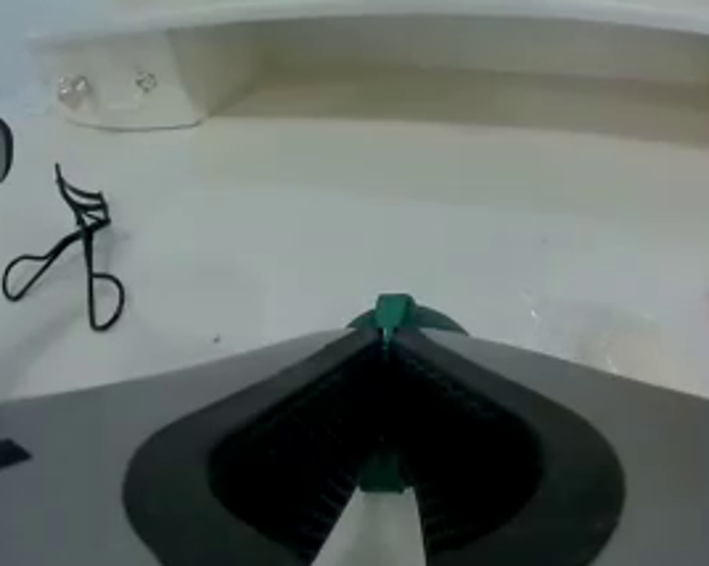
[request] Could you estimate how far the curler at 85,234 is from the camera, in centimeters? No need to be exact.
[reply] 19
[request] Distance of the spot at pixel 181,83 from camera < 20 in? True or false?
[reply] true
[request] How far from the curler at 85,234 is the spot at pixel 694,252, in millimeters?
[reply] 287
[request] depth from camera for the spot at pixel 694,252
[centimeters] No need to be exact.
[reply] 14
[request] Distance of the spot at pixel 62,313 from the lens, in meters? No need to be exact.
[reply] 0.18
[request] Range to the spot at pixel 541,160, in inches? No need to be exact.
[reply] 8
